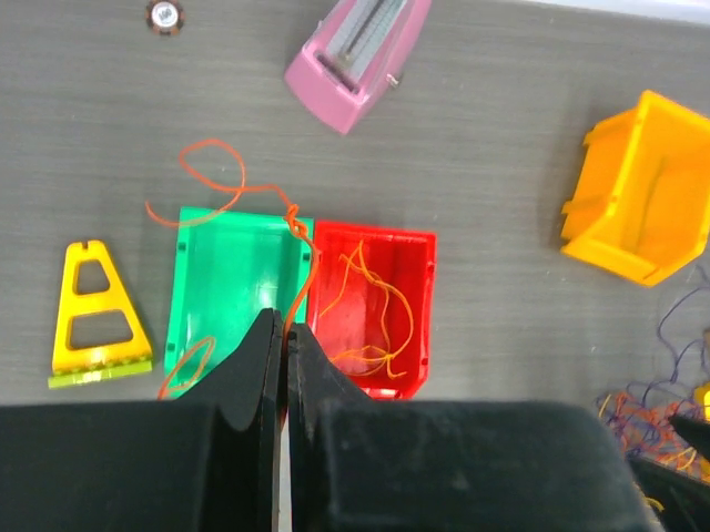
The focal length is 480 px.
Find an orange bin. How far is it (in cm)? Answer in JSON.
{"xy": [639, 210], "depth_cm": 57.8}
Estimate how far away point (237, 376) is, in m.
0.092
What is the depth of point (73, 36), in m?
0.486
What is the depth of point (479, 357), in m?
0.546
